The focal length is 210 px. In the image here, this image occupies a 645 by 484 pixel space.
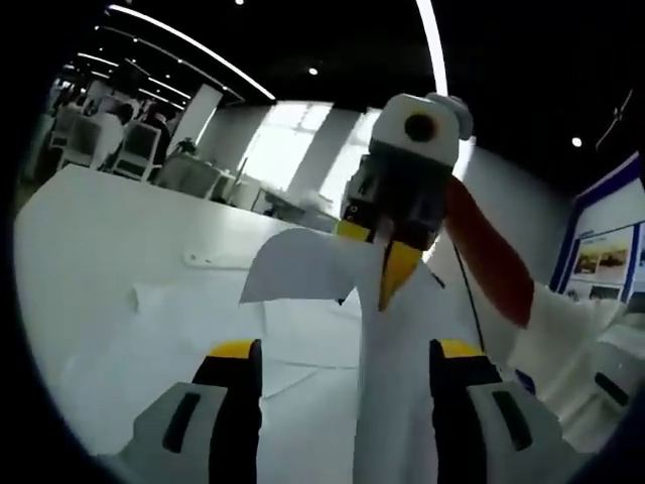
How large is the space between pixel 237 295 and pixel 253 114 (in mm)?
5300

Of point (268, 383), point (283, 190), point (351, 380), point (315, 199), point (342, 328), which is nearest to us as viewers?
point (268, 383)

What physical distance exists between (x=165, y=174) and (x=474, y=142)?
316.9 centimetres

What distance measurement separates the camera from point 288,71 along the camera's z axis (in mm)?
2892

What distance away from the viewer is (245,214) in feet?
3.08

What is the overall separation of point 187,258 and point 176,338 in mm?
214

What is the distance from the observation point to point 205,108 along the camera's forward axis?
3726 millimetres

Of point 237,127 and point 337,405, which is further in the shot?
point 237,127

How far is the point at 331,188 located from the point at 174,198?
98.51 inches

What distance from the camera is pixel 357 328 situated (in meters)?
0.43

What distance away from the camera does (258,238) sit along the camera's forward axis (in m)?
0.70

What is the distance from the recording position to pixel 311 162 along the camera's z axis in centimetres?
314.5

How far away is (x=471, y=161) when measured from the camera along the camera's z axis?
2.19 metres

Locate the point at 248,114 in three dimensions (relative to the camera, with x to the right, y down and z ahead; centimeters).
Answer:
(-231.1, -317.3, 420.0)

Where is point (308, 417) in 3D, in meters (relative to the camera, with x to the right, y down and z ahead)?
(-0.034, 0.182, 0.163)

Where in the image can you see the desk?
[112, 242]

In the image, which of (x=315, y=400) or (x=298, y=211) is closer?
(x=315, y=400)

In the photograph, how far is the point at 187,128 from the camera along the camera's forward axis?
3654mm
